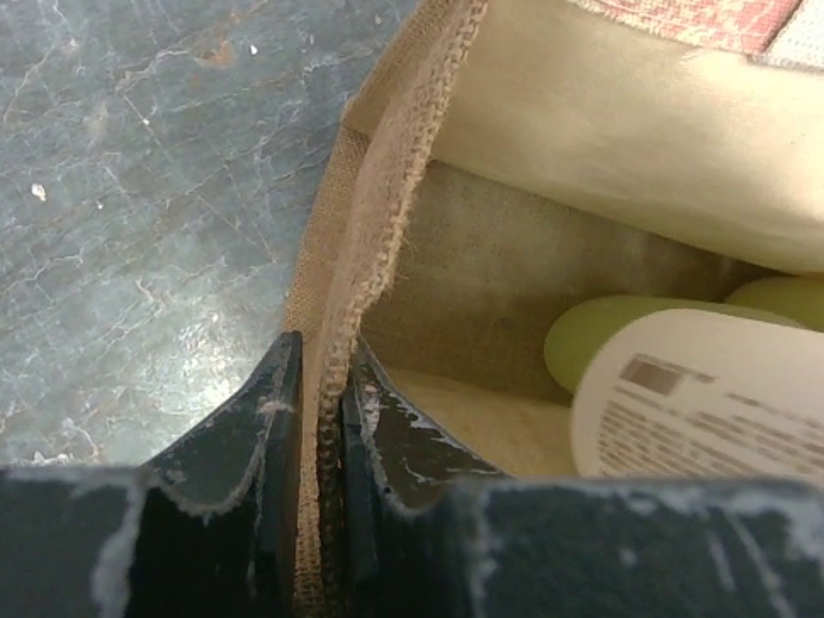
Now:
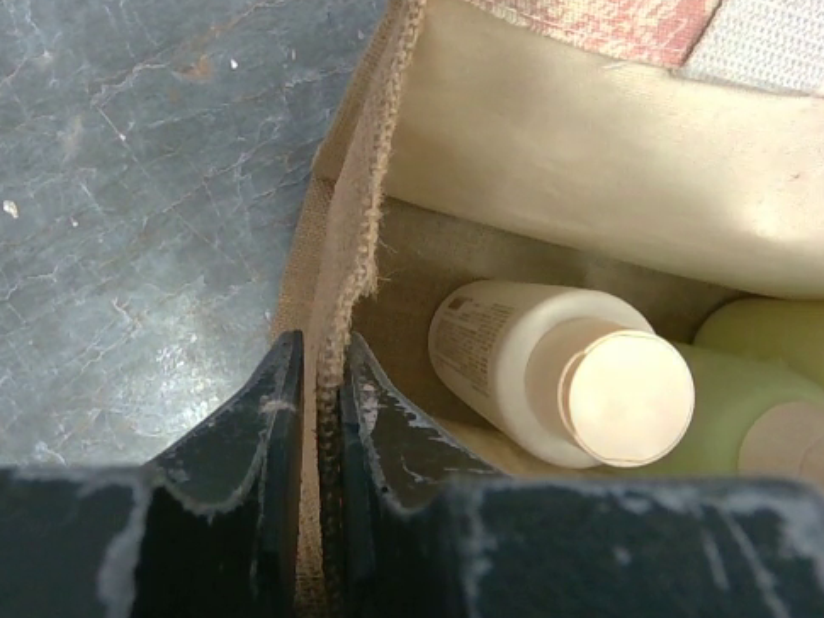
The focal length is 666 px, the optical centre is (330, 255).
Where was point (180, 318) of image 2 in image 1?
[203, 298]
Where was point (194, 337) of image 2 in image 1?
[216, 316]
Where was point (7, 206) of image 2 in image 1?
[35, 189]
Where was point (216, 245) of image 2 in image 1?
[237, 226]
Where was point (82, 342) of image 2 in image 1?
[107, 321]
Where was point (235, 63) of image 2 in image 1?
[255, 49]
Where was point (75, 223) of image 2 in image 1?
[100, 205]
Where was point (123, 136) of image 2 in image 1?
[146, 121]
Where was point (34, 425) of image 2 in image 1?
[61, 402]
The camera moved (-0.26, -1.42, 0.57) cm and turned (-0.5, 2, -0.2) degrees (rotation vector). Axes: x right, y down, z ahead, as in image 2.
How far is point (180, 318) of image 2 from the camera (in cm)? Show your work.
In image 1: (203, 298)
Lens distortion: small
Corrected for the turn = (203, 298) rotated by (0.5, -2, 0.2) degrees = (179, 292)
Shift in y = 292 - 318 = -26 px
Pixels from centre = 292 - 255 = 37 px
Depth = (focal length * move down - pixels from centre * move ahead) / shift = (666 * (-1.42) - 37 * 0.57) / (-26) = (-945.72 - 21.09) / (-26) = -966.81 / (-26) = 37.2 cm
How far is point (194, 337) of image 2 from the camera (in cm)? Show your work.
In image 1: (216, 316)
Lens distortion: small
Corrected for the turn = (216, 316) rotated by (0.5, -2, 0.2) degrees = (192, 310)
Shift in y = 310 - 337 = -27 px
Pixels from centre = 310 - 255 = 55 px
Depth = (focal length * move down - pixels from centre * move ahead) / shift = (666 * (-1.42) - 55 * 0.57) / (-27) = (-945.72 - 31.35) / (-27) = -977.07 / (-27) = 36.2 cm
